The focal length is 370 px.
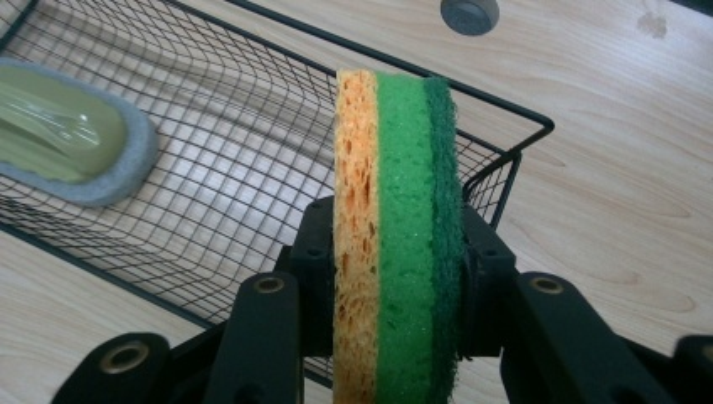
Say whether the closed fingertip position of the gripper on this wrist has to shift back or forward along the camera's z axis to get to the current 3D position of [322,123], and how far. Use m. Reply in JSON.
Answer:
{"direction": "forward", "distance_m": 0.162}

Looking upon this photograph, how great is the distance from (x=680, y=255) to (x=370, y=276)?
0.990 feet

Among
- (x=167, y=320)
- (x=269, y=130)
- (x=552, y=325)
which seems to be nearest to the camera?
(x=552, y=325)

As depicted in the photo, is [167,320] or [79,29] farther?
[79,29]

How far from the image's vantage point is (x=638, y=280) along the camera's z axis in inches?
10.14

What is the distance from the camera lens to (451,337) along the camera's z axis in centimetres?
7.3

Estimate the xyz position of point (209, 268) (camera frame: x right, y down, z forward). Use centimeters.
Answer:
(-10.0, 4.6, 24.8)

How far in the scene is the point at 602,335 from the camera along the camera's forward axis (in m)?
0.058

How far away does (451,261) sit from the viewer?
2.88 inches

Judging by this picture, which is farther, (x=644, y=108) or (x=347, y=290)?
(x=644, y=108)

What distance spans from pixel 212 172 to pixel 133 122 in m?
0.061

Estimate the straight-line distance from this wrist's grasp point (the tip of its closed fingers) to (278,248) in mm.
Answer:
156

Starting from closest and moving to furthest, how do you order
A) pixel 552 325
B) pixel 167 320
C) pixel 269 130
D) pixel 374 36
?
pixel 552 325 < pixel 167 320 < pixel 269 130 < pixel 374 36

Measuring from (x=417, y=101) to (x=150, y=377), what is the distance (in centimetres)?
6.9

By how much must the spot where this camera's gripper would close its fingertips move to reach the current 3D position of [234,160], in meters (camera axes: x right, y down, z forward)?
(-0.097, -0.036, 0.153)

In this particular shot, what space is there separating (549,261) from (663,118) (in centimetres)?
15.4

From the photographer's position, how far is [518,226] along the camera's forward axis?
0.861 feet

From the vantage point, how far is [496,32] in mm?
298

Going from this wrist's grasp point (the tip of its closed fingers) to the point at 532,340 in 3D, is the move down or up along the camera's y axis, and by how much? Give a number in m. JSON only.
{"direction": "down", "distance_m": 0.017}

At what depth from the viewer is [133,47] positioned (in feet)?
0.924

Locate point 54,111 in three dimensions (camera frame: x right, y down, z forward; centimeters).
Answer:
(-18.3, -5.5, 22.1)

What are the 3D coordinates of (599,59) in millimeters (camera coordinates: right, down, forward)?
(199, -116, 296)

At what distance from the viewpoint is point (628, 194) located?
0.890 ft

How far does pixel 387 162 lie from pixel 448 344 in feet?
0.125

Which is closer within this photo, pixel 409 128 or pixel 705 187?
pixel 409 128

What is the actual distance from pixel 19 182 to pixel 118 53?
0.118 m

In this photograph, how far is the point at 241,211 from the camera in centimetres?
25.8
